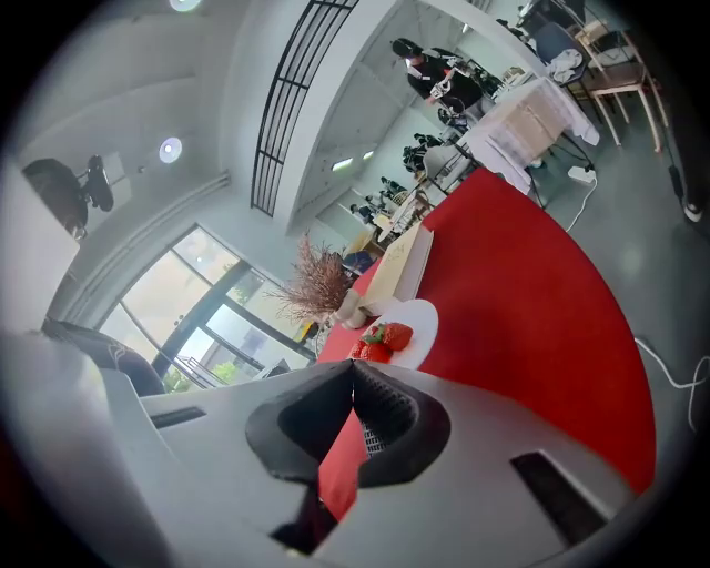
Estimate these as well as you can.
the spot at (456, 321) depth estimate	0.19 metres
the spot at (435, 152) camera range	1.52 metres
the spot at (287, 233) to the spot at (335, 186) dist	2.46 metres
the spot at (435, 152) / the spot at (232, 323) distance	4.25 metres
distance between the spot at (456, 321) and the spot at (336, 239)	4.70 metres
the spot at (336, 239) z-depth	4.67 metres
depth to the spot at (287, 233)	3.95 metres
